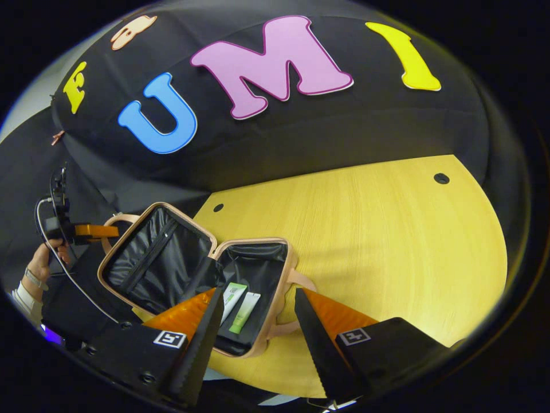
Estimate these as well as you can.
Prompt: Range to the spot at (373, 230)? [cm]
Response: Around 41.3 centimetres.

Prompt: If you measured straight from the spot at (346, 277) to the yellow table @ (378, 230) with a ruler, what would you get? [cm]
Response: Around 15.8 centimetres.

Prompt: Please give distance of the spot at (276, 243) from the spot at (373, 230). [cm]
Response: Around 25.0 centimetres.

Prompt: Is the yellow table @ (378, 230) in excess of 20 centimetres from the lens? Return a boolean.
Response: True

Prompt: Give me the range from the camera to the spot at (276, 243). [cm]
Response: Around 40.9 centimetres.

